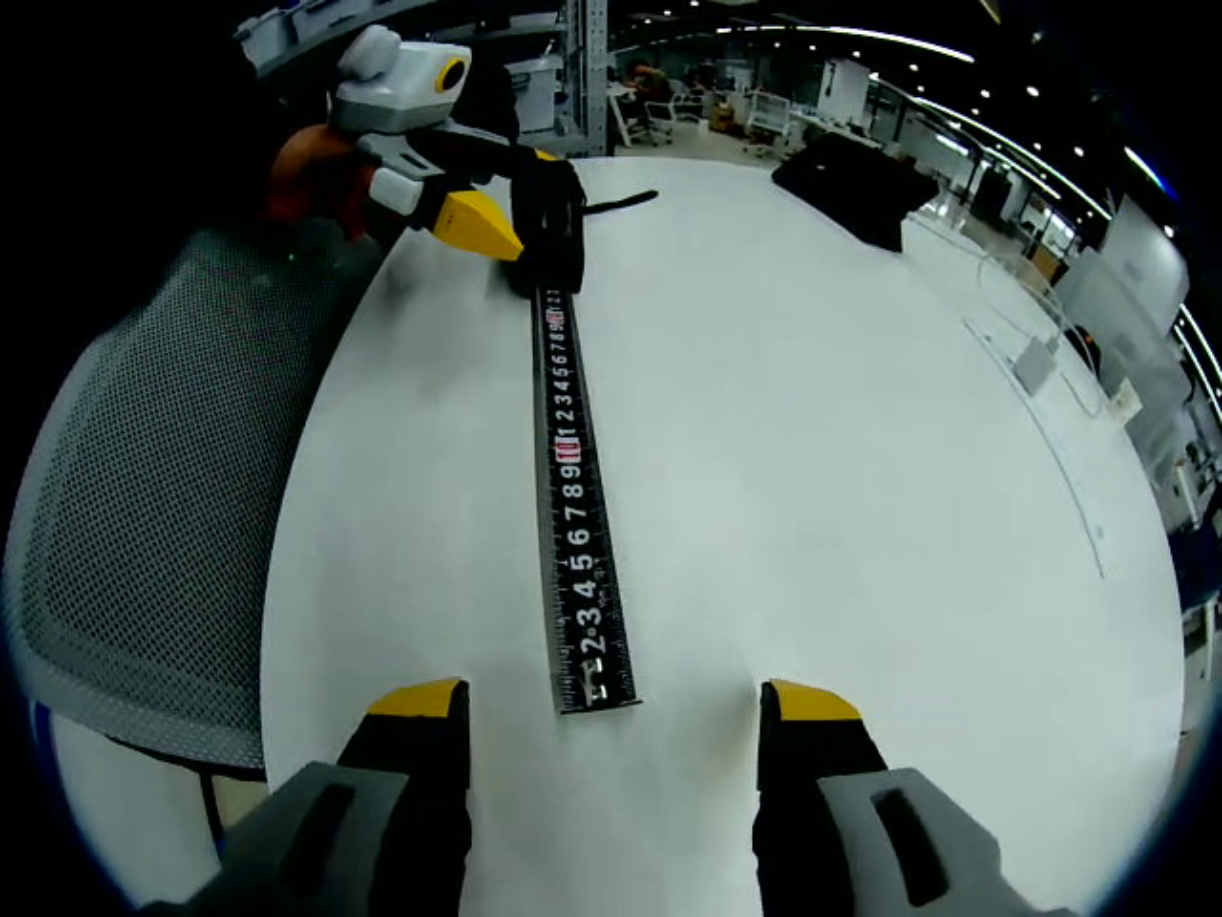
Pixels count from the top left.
4.9 cm wide hole, the tape measure pass or not yep
distance from camera to the tape measure? Its depth is about 12.5 cm.
